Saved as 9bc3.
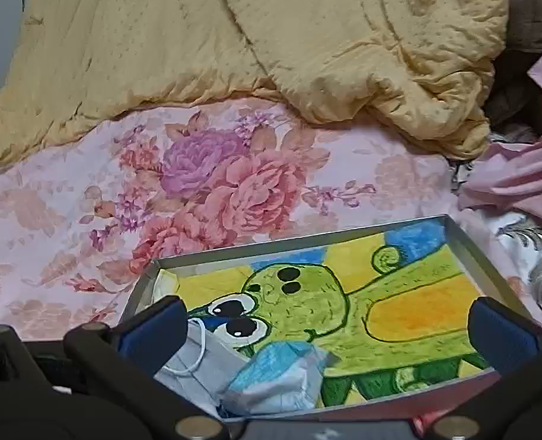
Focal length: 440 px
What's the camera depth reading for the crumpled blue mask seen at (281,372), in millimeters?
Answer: ~290 mm
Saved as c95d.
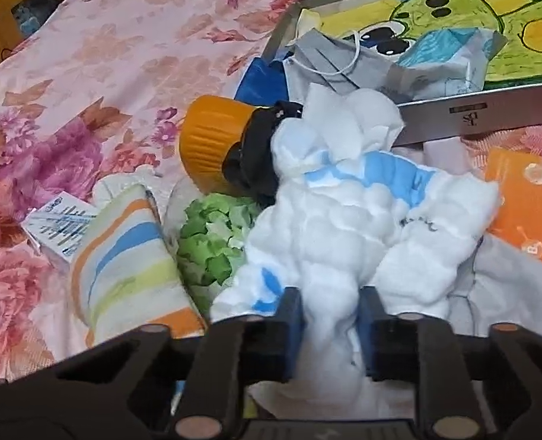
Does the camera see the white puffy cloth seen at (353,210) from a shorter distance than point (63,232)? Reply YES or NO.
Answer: YES
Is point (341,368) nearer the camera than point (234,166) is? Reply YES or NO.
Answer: YES
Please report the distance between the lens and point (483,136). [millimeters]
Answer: ~258 mm
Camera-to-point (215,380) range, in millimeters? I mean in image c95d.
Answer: ~72 mm
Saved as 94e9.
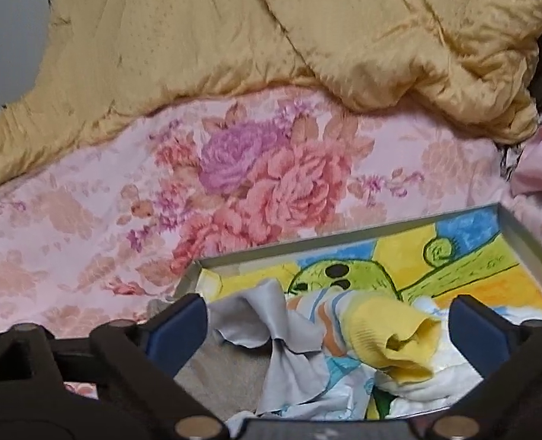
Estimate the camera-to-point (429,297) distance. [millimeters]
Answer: ~355 mm
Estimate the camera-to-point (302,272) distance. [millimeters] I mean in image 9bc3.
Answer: ~481 mm
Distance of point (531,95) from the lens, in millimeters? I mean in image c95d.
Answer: ~223 mm
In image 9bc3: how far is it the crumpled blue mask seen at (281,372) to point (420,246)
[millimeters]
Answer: ~251 mm
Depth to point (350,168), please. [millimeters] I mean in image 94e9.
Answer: ~585 mm
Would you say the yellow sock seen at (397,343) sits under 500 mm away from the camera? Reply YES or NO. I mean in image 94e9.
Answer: YES
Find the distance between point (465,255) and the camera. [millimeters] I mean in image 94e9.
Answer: ~414 mm
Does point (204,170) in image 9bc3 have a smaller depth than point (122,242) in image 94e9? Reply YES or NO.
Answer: NO
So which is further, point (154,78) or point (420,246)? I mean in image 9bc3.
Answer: point (154,78)
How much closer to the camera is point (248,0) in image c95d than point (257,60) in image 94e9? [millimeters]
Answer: 161 mm
